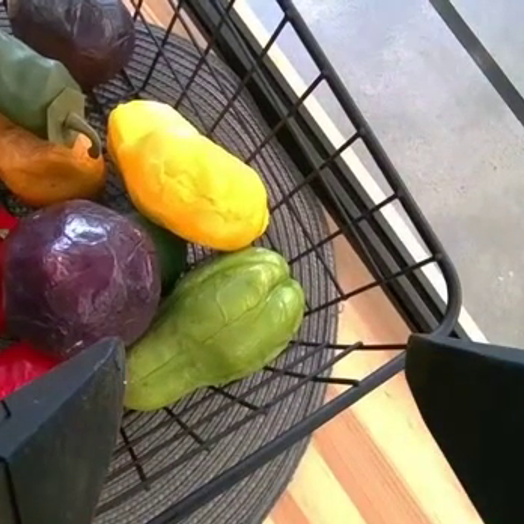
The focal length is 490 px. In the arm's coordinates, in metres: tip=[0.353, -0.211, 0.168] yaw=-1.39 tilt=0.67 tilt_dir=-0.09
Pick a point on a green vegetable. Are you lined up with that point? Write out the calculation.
Green vegetable: pixel (225, 325)
Going straight down, the gripper lands at: (191, 386)
Error right in the picture ≈ 0.012 m
Error up in the picture ≈ 0.025 m
Picture right, in the arm's axes = (cos(yaw), sin(yaw)) = (cos(-1.39), sin(-1.39)) = (0.180, -0.984)
Picture up, in the arm's axes = (-sin(yaw), cos(yaw)) = (0.984, 0.180)
Move = error right × picture right + error up × picture up = 0.012 × (0.180, -0.984) + 0.025 × (0.984, 0.180) = (0.027, -0.007) m
Goal = tip + move = (0.353, -0.211) + (0.027, -0.007) = (0.380, -0.218) m
Length of the move = √(0.027² + (-0.007)²) = 0.028 m
Lined up (within 0.02 m)? 0.028 ≥ 0.02, so no
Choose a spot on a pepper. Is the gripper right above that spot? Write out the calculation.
Pepper: pixel (21, 83)
Going straight down, the gripper lands at: (191, 386)
Error right in the picture ≈ -0.081 m
Error up in the picture ≈ 0.122 m
Picture right, in the arm's axes = (cos(yaw), sin(yaw)) = (cos(-1.39), sin(-1.39)) = (0.180, -0.984)
Picture up, in the arm's axes = (-sin(yaw), cos(yaw)) = (0.984, 0.180)
Move = error right × picture right + error up × picture up = -0.081 × (0.180, -0.984) + 0.122 × (0.984, 0.180) = (0.105, 0.102) m
Goal = tip + move = (0.353, -0.211) + (0.105, 0.102) = (0.458, -0.109) m
Length of the move = √(0.105² + 0.102²) = 0.146 m
Lined up (within 0.02 m)? 0.146 ≥ 0.02, so no
